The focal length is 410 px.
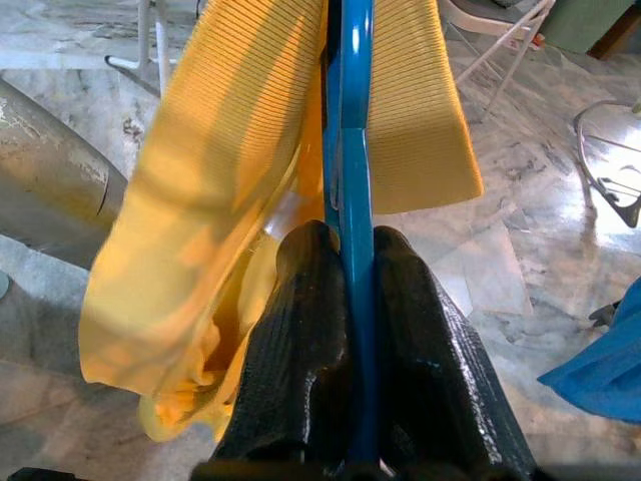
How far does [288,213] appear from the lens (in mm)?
138

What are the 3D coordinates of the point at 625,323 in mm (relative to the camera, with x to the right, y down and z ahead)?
(540, 155, 712)

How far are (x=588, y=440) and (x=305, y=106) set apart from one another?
1.179m

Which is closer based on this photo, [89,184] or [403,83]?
[403,83]

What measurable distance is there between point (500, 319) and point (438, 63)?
109.6 centimetres

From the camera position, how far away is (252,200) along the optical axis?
0.130 metres

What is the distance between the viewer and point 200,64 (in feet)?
0.325

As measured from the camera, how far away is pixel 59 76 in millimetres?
1087

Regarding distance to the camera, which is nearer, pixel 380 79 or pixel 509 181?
pixel 380 79

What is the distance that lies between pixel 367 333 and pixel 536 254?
135.6 centimetres

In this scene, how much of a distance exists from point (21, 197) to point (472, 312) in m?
1.014

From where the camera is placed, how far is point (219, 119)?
106 millimetres

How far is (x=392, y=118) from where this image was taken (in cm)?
11.3

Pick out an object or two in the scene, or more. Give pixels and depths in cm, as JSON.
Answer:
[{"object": "blue bar", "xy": [354, 251], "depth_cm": 7.5}]

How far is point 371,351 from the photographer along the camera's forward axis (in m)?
0.068

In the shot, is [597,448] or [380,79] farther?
[597,448]

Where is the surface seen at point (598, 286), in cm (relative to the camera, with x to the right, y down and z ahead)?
(86.8, 15.7, 125.5)

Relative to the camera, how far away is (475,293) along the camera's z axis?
1.096 metres
